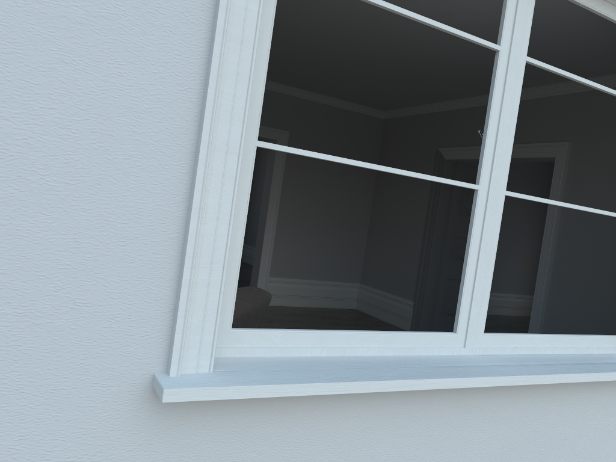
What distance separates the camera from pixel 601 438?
246 centimetres

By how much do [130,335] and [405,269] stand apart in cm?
546

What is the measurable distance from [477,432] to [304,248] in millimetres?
4958

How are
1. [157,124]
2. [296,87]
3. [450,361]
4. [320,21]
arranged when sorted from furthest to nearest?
[296,87]
[320,21]
[450,361]
[157,124]

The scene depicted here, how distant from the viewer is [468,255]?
215 centimetres

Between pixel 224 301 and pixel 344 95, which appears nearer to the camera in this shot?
pixel 224 301

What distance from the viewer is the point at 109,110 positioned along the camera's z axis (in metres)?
1.33

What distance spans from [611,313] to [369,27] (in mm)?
2990

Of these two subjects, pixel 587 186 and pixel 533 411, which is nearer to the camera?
pixel 533 411

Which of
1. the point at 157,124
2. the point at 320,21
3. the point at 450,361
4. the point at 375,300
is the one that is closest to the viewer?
the point at 157,124

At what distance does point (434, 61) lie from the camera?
476cm

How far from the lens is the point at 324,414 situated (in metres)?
1.73

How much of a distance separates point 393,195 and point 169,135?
5775mm

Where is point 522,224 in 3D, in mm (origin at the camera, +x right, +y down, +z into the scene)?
(3552, -57, 8836)

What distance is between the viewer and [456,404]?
2.00 m

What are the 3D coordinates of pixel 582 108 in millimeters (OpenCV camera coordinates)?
(2432, -1054, 4725)

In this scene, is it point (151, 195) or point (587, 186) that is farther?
point (587, 186)

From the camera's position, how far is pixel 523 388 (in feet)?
7.13

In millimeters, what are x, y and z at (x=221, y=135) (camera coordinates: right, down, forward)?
(-237, -252, 1462)

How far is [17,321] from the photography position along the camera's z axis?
1.28 meters

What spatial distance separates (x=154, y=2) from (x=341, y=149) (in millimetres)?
5789

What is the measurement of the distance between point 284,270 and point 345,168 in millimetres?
1587

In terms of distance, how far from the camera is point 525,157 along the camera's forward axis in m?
5.19
